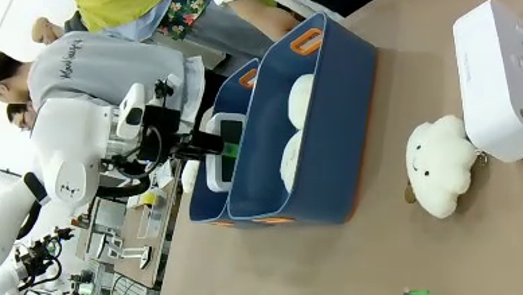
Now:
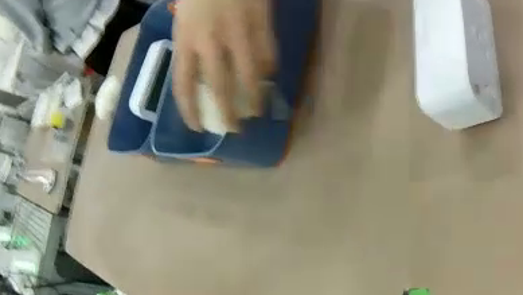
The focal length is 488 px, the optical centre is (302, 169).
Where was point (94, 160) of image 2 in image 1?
[180, 232]
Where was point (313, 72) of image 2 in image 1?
[376, 126]
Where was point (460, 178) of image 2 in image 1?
[520, 211]
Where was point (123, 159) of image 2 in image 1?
[204, 228]
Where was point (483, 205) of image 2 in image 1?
out of view
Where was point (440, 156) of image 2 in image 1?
[499, 192]
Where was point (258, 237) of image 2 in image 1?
[333, 293]
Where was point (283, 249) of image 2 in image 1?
out of view
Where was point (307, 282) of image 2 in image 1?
out of view
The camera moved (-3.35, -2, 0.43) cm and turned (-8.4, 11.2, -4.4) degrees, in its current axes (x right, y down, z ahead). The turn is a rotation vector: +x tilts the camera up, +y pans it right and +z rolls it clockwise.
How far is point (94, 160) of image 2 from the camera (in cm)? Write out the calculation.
In image 1: (180, 232)
Lens distortion: too large to triangulate
Estimated depth ≈ 113.2 cm
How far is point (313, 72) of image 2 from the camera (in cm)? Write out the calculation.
In image 1: (376, 126)
Lens distortion: small
Without the rotation = (376, 126) rotated by (8.4, -11.2, 4.4) degrees = (286, 55)
Disparity in x = 286 − 313 = -27 px
Pixels from centre = 286 − 302 = -16 px
Depth = (focal length × move right − pixels from centre × move ahead) / disparity = (488 × (-3.35) − (-16) × 0.43) / (-27) = (-1634.8 − (-6.88)) / (-27) = -1627.92 / (-27) = 60.3 cm
